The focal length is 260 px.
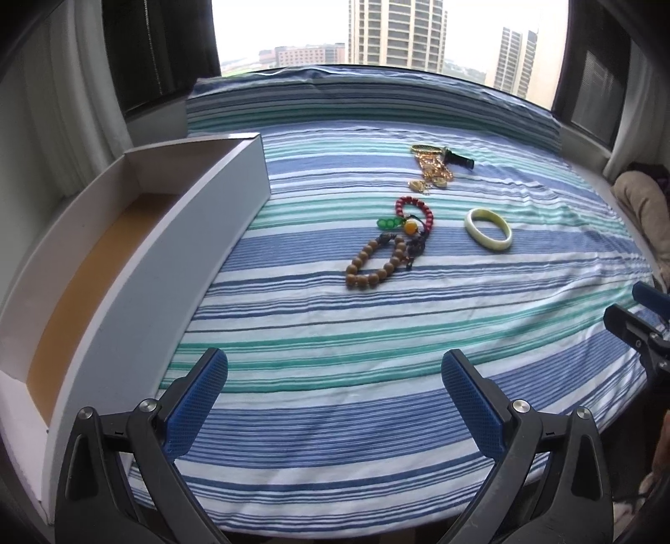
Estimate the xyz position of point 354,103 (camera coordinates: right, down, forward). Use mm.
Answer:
(57, -439, 544)

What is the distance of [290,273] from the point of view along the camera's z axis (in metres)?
0.275

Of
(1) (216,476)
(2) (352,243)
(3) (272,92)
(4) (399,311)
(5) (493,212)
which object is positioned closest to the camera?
(1) (216,476)

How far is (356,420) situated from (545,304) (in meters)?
0.266

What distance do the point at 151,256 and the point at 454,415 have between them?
28.4 centimetres

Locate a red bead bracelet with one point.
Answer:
[415, 213]

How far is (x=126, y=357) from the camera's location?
15.2 centimetres

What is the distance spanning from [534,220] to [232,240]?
18.81 inches

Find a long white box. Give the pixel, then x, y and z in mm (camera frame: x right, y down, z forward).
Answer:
(168, 268), at (-144, -7, 194)

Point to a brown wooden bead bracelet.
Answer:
(376, 263)

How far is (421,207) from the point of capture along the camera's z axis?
1.115 ft

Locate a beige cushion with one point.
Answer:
(645, 209)

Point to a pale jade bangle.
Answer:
(488, 229)

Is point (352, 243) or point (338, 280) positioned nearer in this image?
point (338, 280)

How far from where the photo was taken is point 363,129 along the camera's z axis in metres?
0.524

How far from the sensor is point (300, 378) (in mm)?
206

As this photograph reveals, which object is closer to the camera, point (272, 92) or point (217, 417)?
point (217, 417)

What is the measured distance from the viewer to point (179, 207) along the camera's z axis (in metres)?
0.196

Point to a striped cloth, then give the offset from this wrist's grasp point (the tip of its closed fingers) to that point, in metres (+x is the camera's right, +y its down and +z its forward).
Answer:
(335,327), offset (0.003, 0.012, 0.106)

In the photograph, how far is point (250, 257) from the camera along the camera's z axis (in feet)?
0.952

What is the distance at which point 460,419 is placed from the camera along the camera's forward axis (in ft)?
0.581

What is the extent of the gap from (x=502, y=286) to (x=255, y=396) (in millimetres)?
291

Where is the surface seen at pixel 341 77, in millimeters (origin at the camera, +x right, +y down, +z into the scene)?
(22, -498, 502)
